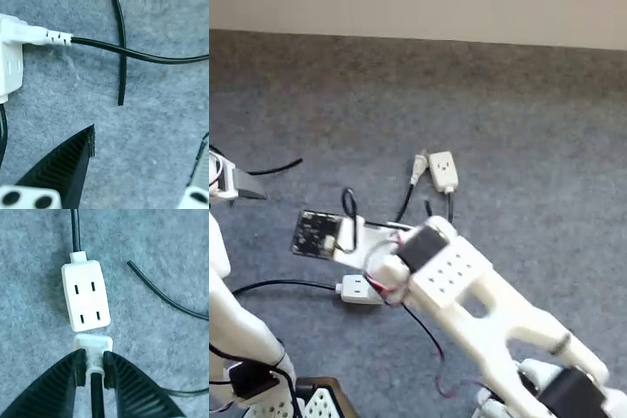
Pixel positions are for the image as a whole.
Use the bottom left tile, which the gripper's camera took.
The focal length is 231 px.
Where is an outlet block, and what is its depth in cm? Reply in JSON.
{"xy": [86, 295], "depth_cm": 16.4}
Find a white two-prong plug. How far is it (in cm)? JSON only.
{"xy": [92, 345], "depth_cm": 13.2}
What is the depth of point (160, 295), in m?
0.189
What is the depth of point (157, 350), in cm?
20.1
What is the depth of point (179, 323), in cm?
20.0
